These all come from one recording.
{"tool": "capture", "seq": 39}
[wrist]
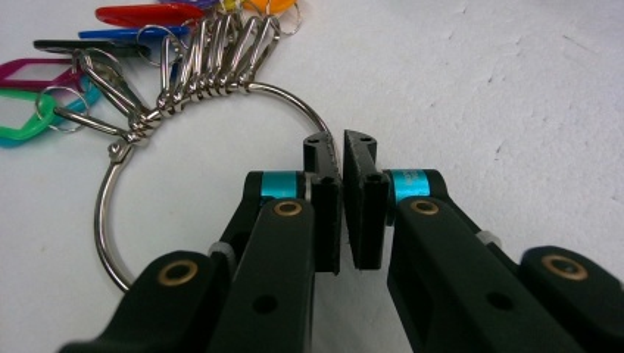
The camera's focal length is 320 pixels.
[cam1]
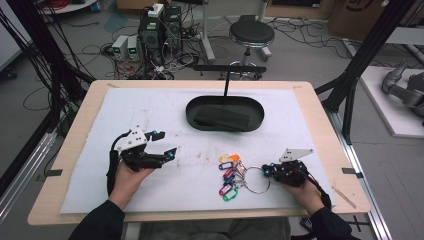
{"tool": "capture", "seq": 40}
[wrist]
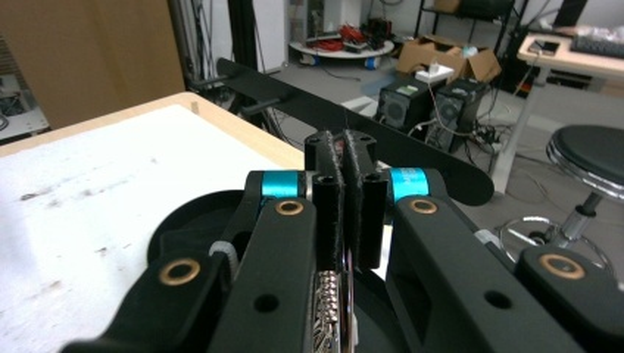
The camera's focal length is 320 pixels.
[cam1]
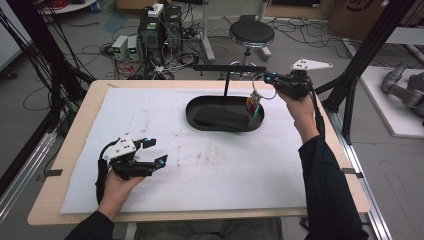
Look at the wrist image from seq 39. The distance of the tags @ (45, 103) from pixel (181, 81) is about 5.5 cm.
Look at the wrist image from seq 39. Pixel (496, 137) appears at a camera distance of 11.6 cm.
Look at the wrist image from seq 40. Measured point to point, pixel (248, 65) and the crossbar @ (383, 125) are 134.8 cm apart.
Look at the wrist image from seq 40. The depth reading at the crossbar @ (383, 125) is 19.9 cm.
